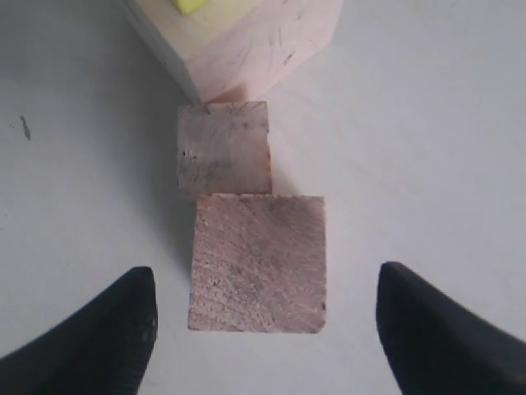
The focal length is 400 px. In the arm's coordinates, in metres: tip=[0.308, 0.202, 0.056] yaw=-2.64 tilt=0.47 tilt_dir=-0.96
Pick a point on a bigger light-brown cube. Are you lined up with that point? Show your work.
Bigger light-brown cube: at (259, 263)
Spot straight below the gripper: (268, 284)
Gap right in the picture ≈ -0.003 m
Gap up in the picture ≈ 0.007 m
Picture right, in the arm's axes = (cos(yaw), sin(yaw)) = (cos(-2.64), sin(-2.64)) = (-0.877, -0.481)
Picture up, in the arm's axes = (-sin(yaw), cos(yaw)) = (0.481, -0.877)
Move = gap right * picture right + gap up * picture up = -0.003 * (-0.877, -0.481) + 0.007 * (0.481, -0.877) = (0.006, -0.005) m
Goal = tip + move = (0.308, 0.202) + (0.006, -0.005) = (0.314, 0.197) m
Distance to move = sqrt(0.006^2 + (-0.005)^2) = 0.008 m
Lined up (within 0.02 m)? 0.008 < 0.02, so yes
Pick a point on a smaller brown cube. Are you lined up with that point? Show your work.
Smaller brown cube: at (223, 148)
Spot straight below the gripper: (268, 284)
Gap right in the picture ≈ -0.019 m
Gap up in the picture ≈ 0.051 m
Picture right, in the arm's axes = (cos(yaw), sin(yaw)) = (cos(-2.64), sin(-2.64)) = (-0.877, -0.481)
Picture up, in the arm's axes = (-sin(yaw), cos(yaw)) = (0.481, -0.877)
Move = gap right * picture right + gap up * picture up = -0.019 * (-0.877, -0.481) + 0.051 * (0.481, -0.877) = (0.041, -0.036) m
Goal = tip + move = (0.308, 0.202) + (0.041, -0.036) = (0.349, 0.166) m
Distance to move = sqrt(0.041^2 + (-0.036)^2) = 0.055 m
Lined up (within 0.02 m)? 0.055 >= 0.02, so no
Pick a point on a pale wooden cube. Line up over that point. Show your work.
Pale wooden cube: at (256, 42)
Spot straight below the gripper: (268, 284)
Gap right in the picture ≈ -0.006 m
Gap up in the picture ≈ 0.090 m
Picture right, in the arm's axes = (cos(yaw), sin(yaw)) = (cos(-2.64), sin(-2.64)) = (-0.877, -0.481)
Picture up, in the arm's axes = (-sin(yaw), cos(yaw)) = (0.481, -0.877)
Move = gap right * picture right + gap up * picture up = -0.006 * (-0.877, -0.481) + 0.090 * (0.481, -0.877) = (0.049, -0.076) m
Goal = tip + move = (0.308, 0.202) + (0.049, -0.076) = (0.357, 0.126) m
Distance to move = sqrt(0.049^2 + (-0.076)^2) = 0.090 m
Already lined up (within 0.02 m)? 0.090 >= 0.02, so no
